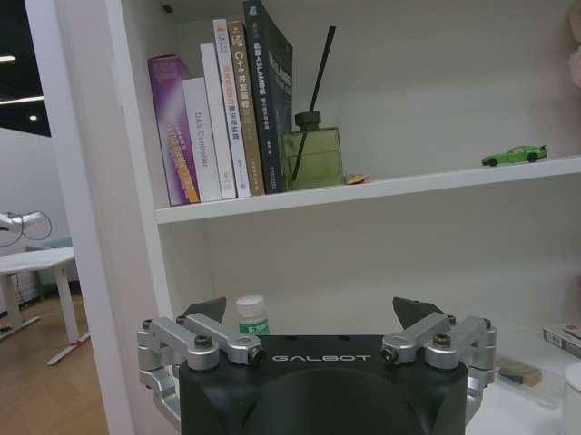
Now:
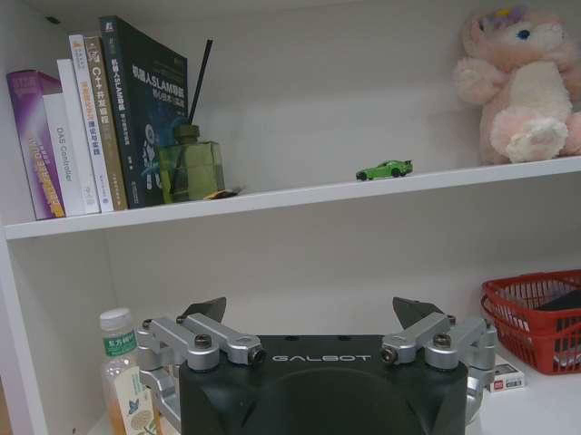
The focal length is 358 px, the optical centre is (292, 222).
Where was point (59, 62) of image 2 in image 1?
[202, 46]
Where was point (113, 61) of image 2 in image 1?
[256, 45]
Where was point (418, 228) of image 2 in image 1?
[517, 218]
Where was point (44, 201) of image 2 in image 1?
[179, 187]
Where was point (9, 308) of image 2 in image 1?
[158, 293]
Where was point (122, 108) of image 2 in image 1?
[263, 92]
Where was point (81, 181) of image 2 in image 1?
[218, 166]
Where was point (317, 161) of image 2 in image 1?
[418, 150]
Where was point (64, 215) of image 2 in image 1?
[198, 200]
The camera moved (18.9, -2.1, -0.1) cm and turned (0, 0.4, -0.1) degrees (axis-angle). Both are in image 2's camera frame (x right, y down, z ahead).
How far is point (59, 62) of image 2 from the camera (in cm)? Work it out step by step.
Same point in image 1: (202, 46)
Lens distortion: small
With the camera's turn undone = (202, 46) rotated by (0, -0.4, 0.1) degrees = (200, 46)
Disparity in x = 200 - 59 = 141 px
Pixels from centre = 200 - 292 = -92 px
Depth = (focal length × move right - pixels from centre × move ahead) / disparity = (358 × 18.9 - (-92) × (-0.1)) / 141 = (6766.2 - 9.2) / 141 = 6757 / 141 = 47.9 cm
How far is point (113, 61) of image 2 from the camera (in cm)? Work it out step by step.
Same point in image 1: (256, 45)
Lens distortion: small
With the camera's turn undone = (256, 45) rotated by (0, -0.4, 0.1) degrees = (254, 45)
Disparity in x = 254 - 113 = 141 px
Pixels from centre = 254 - 292 = -38 px
Depth = (focal length × move right - pixels from centre × move ahead) / disparity = (358 × 18.9 - (-38) × (-0.1)) / 141 = (6766.2 - 3.8) / 141 = 6762.4 / 141 = 48.0 cm
